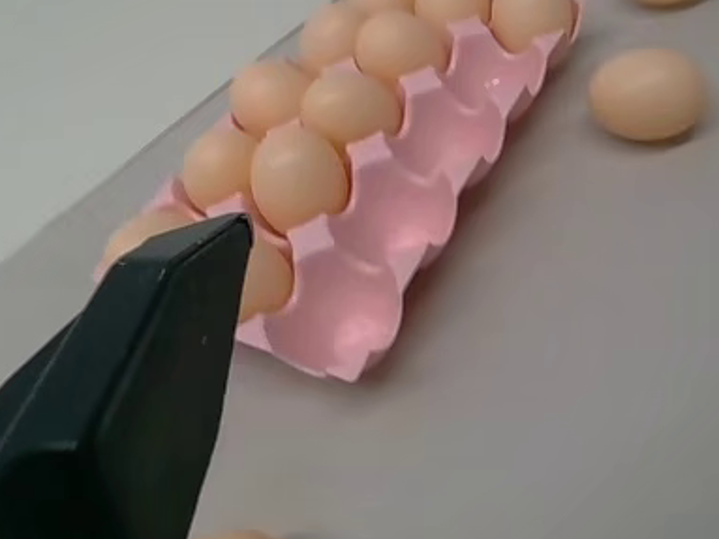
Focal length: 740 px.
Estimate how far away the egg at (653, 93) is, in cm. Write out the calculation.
Real size ≈ 4.5 cm
Edge pixels: (589, 100), (707, 89)
Size in pixels = √((707 - 589)² + (100 - 89)²) = 119 px
Depth = focal length · real size / size in pixels = 740 · 4.5 / 119 = 28.0 cm
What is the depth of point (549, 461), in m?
0.223
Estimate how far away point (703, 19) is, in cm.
35.6
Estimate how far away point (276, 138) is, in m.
0.291
